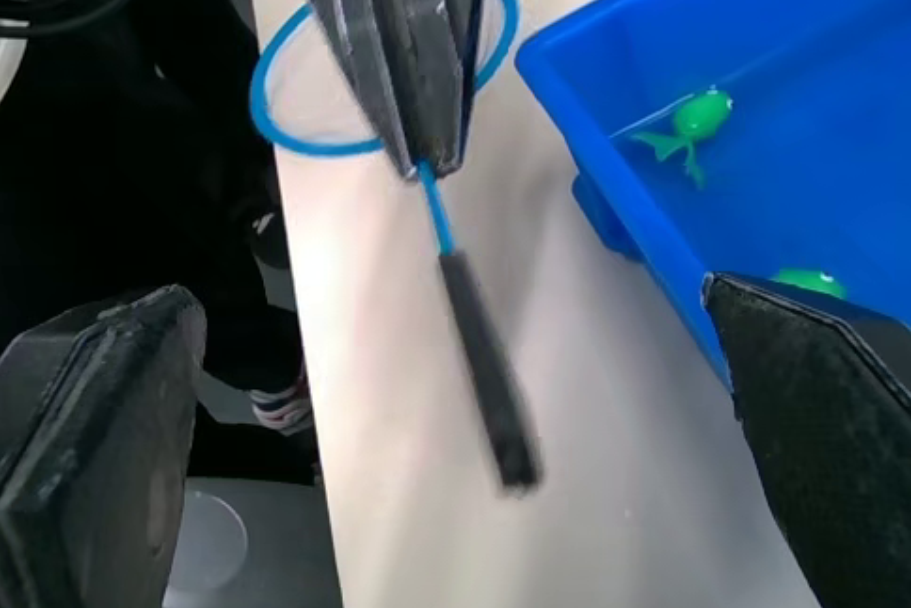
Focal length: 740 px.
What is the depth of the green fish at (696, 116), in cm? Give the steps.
Real size ≈ 2.8 cm
Opposite edges: (671, 155), (714, 90)
Size in the image = √((714 - 671)² + (155 - 90)²) = 78 px
Depth = focal length · real size / size in the image = 740 · 2.8 / 78 = 26.6 cm
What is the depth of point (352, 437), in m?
0.30
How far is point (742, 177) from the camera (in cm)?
26.8
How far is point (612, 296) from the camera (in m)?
0.28
